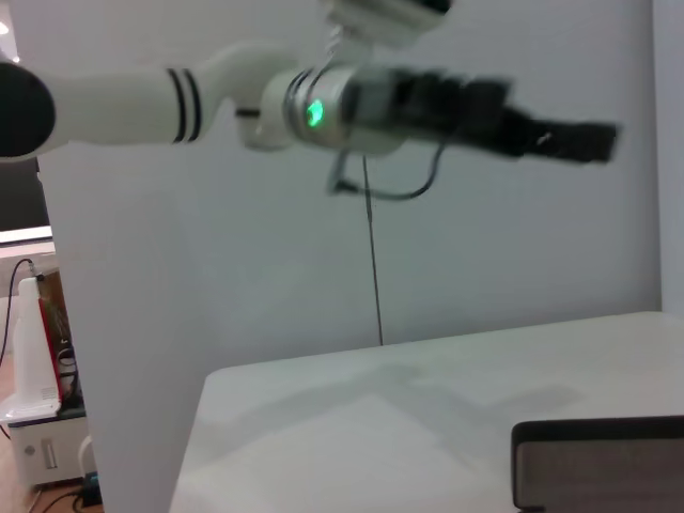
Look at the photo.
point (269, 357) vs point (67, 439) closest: point (269, 357)
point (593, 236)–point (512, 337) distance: 17.9 centimetres
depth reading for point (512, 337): 81.4 centimetres
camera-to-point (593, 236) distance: 85.8 centimetres
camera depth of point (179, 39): 75.4 centimetres
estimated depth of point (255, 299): 82.0 centimetres
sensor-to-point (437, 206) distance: 82.7 centimetres
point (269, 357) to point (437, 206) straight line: 28.9 centimetres
